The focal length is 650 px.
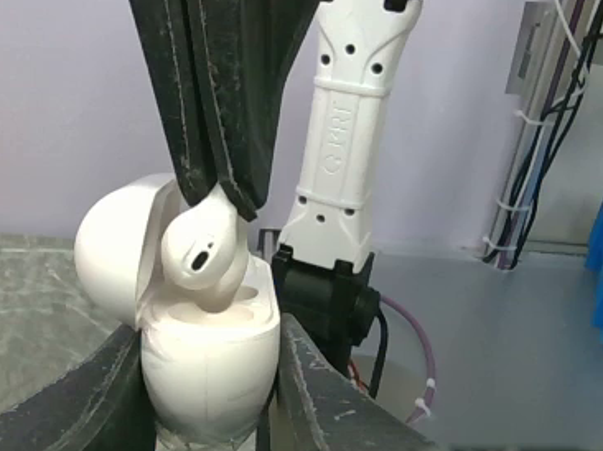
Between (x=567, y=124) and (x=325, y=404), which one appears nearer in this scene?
(x=325, y=404)

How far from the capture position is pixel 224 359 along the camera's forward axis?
0.100m

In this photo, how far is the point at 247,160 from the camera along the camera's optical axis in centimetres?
10.7

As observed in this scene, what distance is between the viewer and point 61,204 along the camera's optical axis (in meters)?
0.804

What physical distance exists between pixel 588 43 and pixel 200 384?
68.1 centimetres

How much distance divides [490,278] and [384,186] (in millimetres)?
168

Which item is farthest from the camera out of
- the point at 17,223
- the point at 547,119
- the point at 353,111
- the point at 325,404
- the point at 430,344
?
the point at 17,223

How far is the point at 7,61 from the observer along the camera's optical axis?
718 mm

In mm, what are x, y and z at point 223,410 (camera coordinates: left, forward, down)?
(13, 102, 30)

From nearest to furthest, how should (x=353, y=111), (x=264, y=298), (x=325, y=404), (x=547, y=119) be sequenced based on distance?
(x=325, y=404), (x=264, y=298), (x=353, y=111), (x=547, y=119)

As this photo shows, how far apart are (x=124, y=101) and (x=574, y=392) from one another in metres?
0.567

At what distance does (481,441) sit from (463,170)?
0.362 m

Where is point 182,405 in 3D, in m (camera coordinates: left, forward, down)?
(0.019, 0.101, 0.029)

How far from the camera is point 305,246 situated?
0.481m

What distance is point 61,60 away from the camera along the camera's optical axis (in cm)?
72.0

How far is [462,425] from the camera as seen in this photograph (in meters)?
0.563

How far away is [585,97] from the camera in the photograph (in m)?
0.782

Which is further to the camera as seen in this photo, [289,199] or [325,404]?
[289,199]

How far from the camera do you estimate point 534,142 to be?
75.4cm

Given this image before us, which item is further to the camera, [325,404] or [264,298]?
[264,298]

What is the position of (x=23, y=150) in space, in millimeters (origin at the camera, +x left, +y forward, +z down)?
(341, 769, -92)

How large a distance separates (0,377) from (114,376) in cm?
52.2
